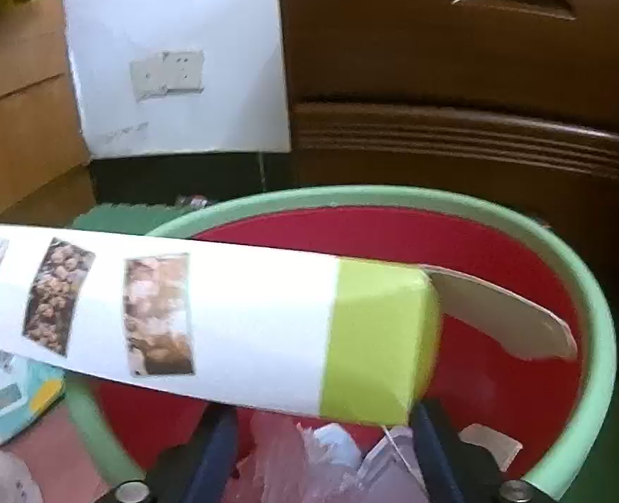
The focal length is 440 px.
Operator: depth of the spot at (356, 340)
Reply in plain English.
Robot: From the lens, the spot at (356, 340) is about 9.9 centimetres away.
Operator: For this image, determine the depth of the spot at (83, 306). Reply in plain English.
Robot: The spot at (83, 306) lies at roughly 10.9 centimetres from the camera.
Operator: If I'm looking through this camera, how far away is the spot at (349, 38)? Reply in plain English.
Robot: As far as I can tell, the spot at (349, 38) is 33.8 centimetres from the camera.
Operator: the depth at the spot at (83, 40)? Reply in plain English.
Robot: The camera sees the spot at (83, 40) at a depth of 81.5 centimetres.
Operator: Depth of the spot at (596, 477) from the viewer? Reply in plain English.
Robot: The distance from the camera to the spot at (596, 477) comes out to 32.3 centimetres.
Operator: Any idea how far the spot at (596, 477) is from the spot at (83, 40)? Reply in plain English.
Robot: Straight-line distance, the spot at (596, 477) to the spot at (83, 40): 118.0 centimetres.
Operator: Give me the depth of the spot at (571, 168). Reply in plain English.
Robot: The range from the camera to the spot at (571, 168) is 33.1 centimetres.
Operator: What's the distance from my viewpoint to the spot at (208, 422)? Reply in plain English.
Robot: Measured from the camera, the spot at (208, 422) is 9.8 centimetres away.
